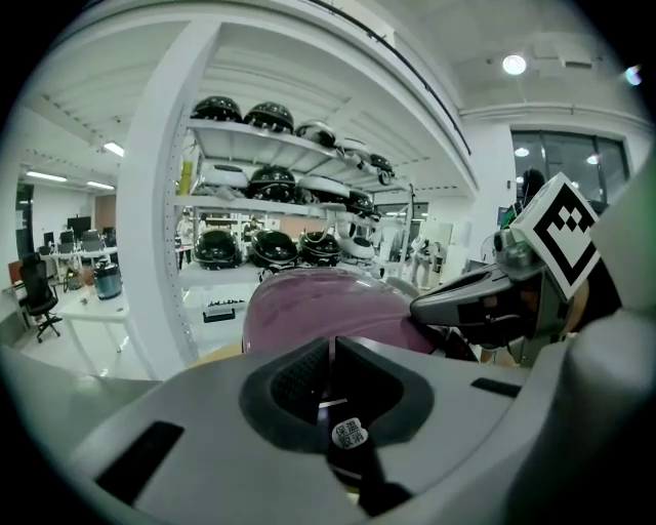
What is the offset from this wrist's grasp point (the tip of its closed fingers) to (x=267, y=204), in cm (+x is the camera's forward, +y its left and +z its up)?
(69.2, 35.7, 36.3)

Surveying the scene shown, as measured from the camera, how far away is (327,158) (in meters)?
0.99

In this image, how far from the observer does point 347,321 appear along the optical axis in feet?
0.45

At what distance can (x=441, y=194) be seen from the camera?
11.955 ft

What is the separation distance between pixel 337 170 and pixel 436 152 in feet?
5.53

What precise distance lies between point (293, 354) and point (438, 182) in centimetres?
469.6

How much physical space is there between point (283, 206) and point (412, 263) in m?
3.62

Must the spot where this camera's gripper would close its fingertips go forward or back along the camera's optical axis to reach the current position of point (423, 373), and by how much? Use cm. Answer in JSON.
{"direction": "back", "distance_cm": 5.4}

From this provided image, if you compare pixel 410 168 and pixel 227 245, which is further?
pixel 410 168

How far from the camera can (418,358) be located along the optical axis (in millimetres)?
67

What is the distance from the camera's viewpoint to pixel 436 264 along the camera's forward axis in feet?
11.28

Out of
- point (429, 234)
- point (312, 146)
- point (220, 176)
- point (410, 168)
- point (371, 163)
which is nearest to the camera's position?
point (220, 176)

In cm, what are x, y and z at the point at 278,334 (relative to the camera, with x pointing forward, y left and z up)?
(12.4, 4.5, -6.5)

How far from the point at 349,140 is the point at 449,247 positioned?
147.75 inches

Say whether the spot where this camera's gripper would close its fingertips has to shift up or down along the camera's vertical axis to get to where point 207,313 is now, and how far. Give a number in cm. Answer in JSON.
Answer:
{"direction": "down", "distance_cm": 23.0}

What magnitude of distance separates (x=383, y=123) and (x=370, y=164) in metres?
1.28

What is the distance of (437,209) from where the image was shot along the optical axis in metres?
3.75

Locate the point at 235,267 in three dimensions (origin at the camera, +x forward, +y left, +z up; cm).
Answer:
(91.4, 61.2, -4.6)

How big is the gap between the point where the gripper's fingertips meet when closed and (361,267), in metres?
1.22

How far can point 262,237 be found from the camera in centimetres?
101.6

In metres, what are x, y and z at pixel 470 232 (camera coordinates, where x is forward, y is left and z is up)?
(3.029, -3.501, 0.689)

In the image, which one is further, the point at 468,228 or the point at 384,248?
the point at 384,248

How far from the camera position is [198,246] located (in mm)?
801

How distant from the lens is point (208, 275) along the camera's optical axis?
2.481 ft

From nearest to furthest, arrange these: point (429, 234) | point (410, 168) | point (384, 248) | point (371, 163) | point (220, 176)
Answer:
point (220, 176) → point (371, 163) → point (410, 168) → point (429, 234) → point (384, 248)

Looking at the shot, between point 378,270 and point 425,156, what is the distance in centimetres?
252.6

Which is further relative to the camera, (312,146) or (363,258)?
(363,258)
